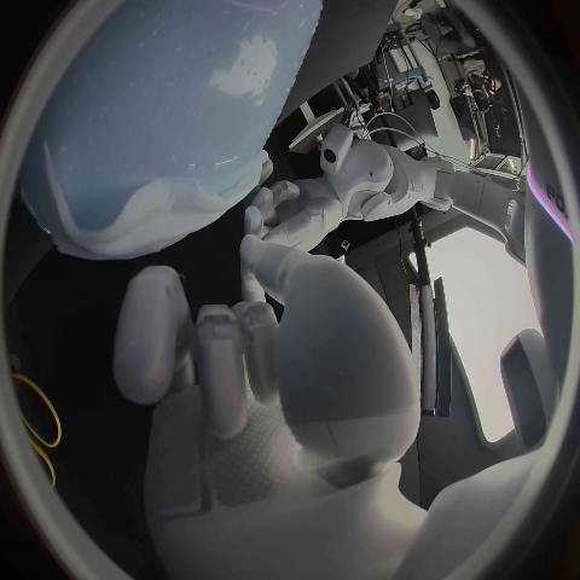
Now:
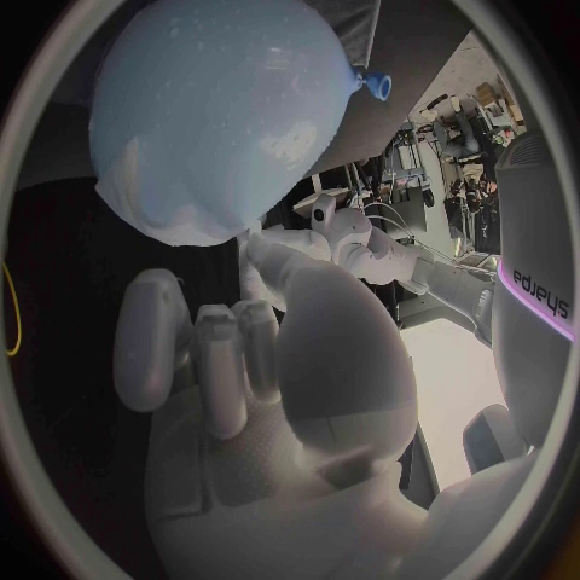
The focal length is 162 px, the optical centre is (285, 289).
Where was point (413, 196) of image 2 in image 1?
[417, 99]
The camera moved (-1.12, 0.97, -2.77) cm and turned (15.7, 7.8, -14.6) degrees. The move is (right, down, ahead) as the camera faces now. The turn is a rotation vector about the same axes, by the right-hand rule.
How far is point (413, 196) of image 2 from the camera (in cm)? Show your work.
Match in image 1: (417, 99)
Lens distortion: too large to triangulate
Depth by eye ≈ 107.7 cm
